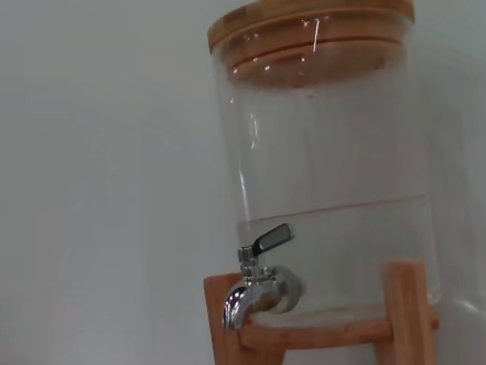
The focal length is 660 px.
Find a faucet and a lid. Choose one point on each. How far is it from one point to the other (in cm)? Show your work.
Faucet: at (272, 289), depth ~ 45.2 cm
Lid: at (272, 43), depth ~ 43.9 cm
Difference in the image plane ~ 16.2 cm
Depth difference = 45.2 - 43.9 = 1.3 cm
Straight-line distance = sqrt(difference in the image plane**2 + depth difference**2) = sqrt(16.2**2 + 1.3**2) = 16.3 cm
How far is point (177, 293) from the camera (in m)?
0.77
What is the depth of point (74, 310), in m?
0.89
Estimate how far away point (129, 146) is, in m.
0.78
